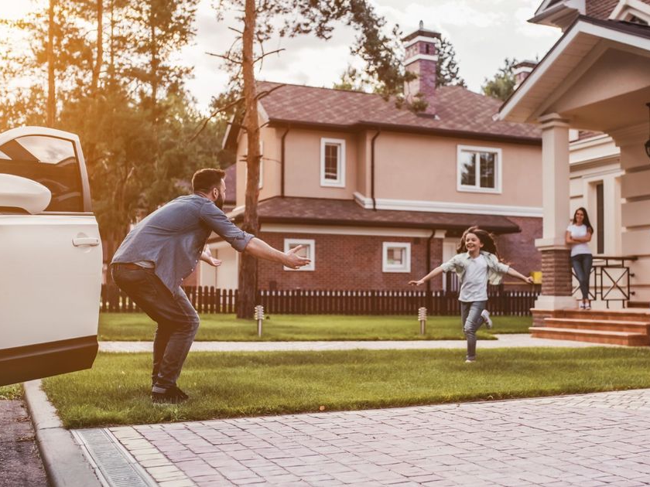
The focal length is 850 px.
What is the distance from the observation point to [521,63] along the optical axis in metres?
31.5

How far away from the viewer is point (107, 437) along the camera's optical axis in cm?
548

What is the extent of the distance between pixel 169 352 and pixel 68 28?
2412 centimetres

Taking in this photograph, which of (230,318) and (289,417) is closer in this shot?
(289,417)

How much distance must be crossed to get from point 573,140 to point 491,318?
5.92 metres

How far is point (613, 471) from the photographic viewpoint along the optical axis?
14.9 ft

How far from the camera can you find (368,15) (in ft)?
75.8

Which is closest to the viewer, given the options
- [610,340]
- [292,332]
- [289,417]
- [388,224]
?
[289,417]

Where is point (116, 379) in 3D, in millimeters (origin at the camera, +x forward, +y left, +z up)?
(8417, 2053, -1339)

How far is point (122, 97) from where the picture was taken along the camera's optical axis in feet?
93.2

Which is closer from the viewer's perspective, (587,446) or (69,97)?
(587,446)

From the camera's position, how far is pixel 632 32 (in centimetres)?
1348

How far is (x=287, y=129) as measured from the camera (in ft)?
95.9

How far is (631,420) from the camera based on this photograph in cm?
623

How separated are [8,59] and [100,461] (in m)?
26.9

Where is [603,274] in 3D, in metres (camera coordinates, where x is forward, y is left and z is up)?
(17.87, -5.94, -0.65)

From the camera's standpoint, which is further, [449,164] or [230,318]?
[449,164]

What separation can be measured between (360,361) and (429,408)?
394cm

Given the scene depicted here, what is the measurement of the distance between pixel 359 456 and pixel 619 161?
15.2 metres

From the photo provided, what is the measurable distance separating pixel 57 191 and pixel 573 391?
16.4 ft

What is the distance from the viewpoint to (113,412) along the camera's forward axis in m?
6.27

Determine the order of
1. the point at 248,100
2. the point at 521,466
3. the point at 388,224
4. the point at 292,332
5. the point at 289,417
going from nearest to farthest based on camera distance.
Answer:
1. the point at 521,466
2. the point at 289,417
3. the point at 292,332
4. the point at 248,100
5. the point at 388,224

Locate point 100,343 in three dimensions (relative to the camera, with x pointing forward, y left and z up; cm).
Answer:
(1384, 362, -162)
